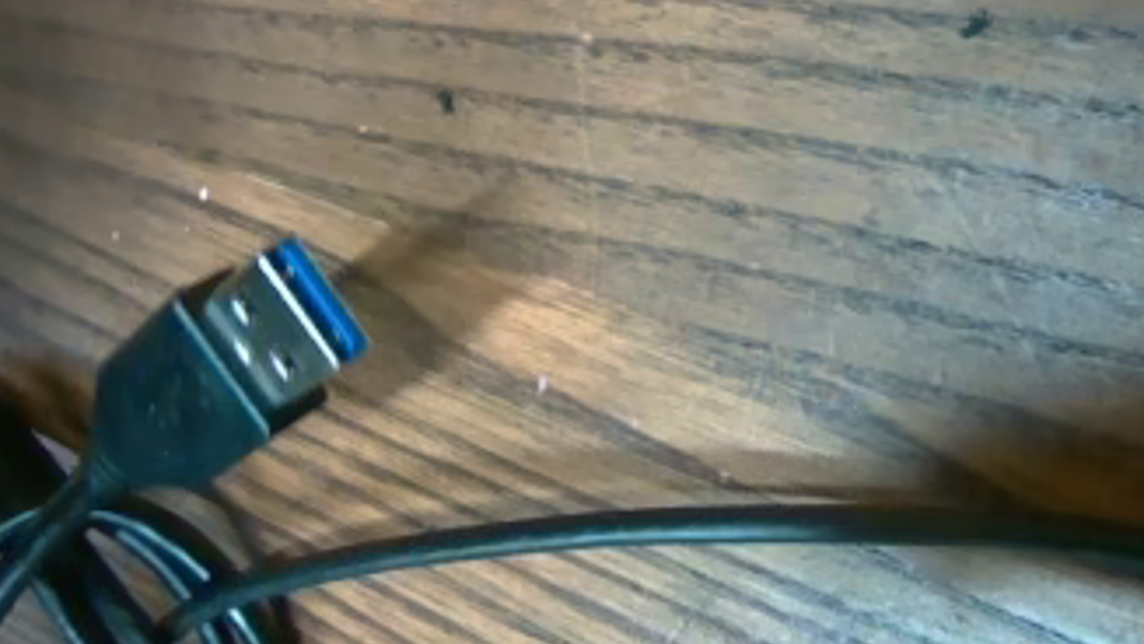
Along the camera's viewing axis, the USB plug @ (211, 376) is ten centimetres out.
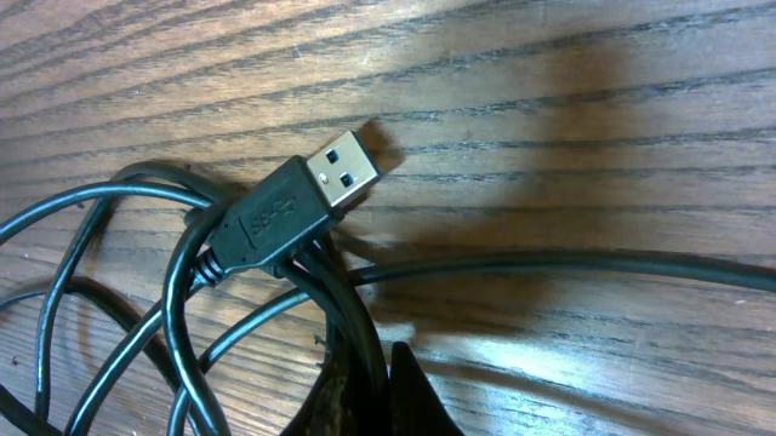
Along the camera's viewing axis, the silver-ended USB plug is eight centimetres out.
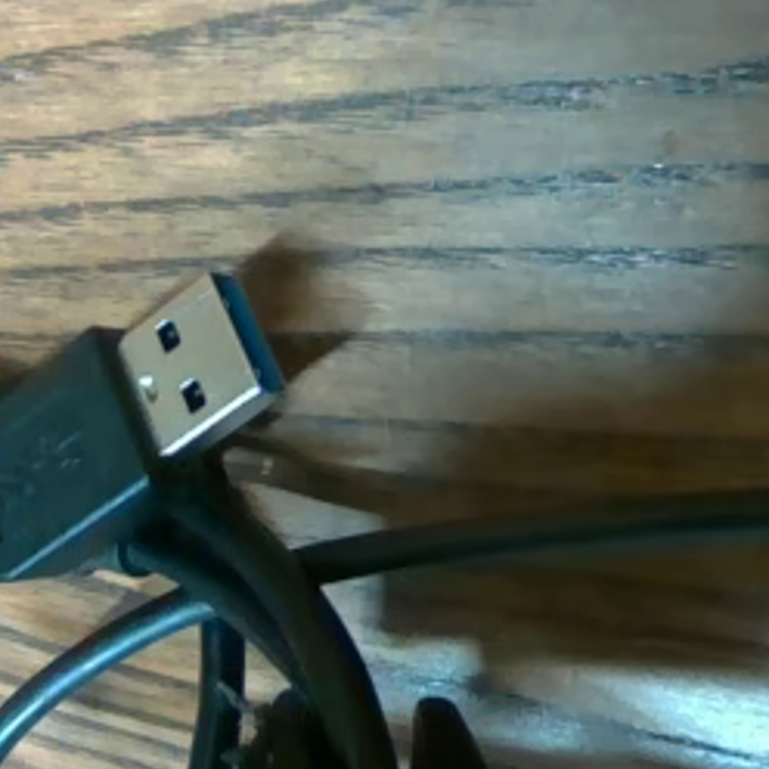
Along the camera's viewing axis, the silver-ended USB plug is nine centimetres out.
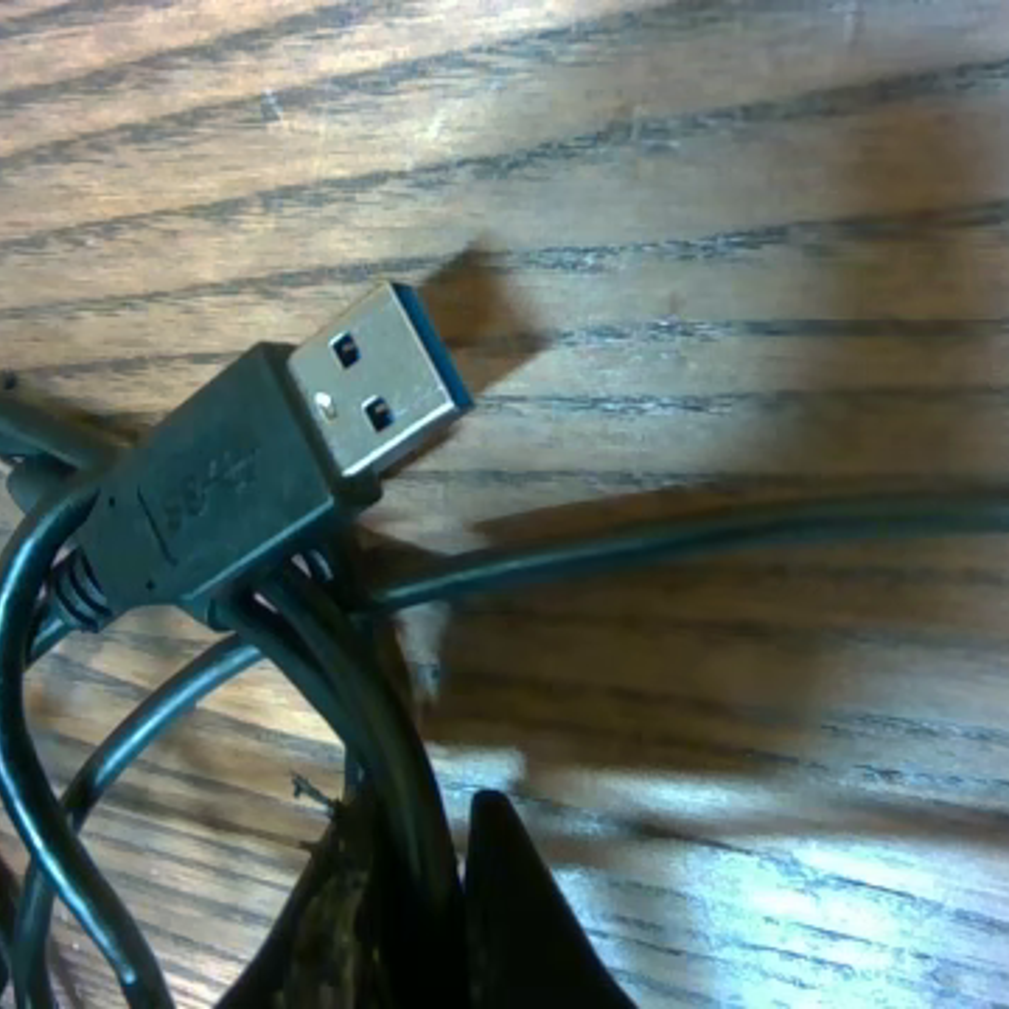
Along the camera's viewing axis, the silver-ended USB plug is eight centimetres out.
